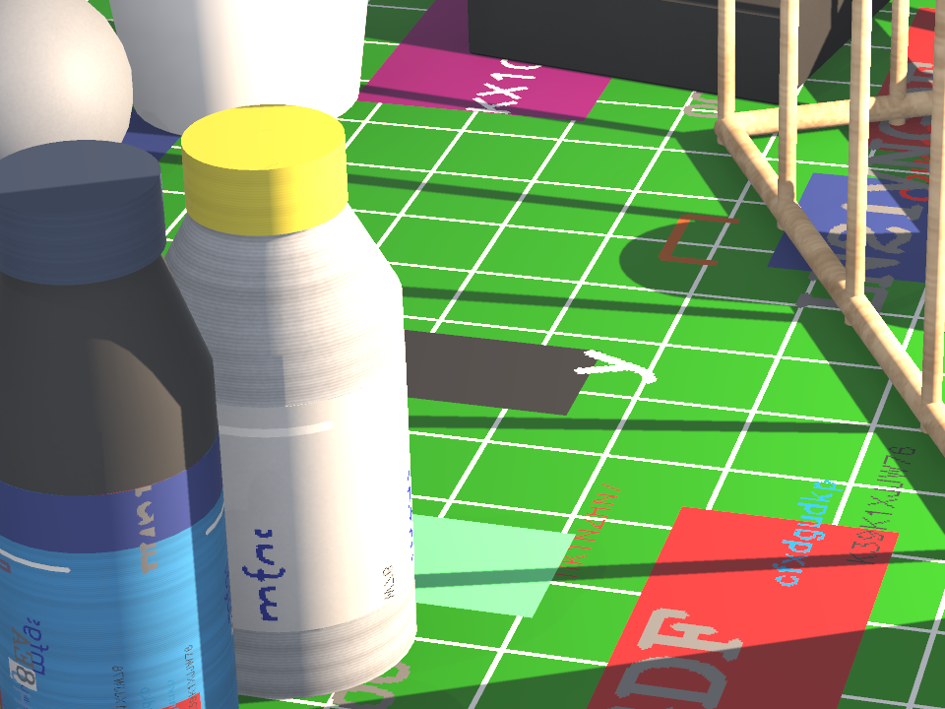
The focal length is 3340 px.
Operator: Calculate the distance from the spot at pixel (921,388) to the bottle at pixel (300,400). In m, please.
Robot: 0.17 m
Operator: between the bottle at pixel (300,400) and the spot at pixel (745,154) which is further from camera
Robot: The spot at pixel (745,154)
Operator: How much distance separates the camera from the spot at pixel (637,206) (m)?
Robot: 0.83 m
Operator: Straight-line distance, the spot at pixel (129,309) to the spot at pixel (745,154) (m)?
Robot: 0.31 m
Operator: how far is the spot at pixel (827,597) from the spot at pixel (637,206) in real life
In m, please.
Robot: 0.19 m
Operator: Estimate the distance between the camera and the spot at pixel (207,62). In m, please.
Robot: 0.86 m
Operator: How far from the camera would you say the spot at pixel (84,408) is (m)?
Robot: 0.56 m
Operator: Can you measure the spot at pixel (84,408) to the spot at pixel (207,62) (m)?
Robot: 0.32 m
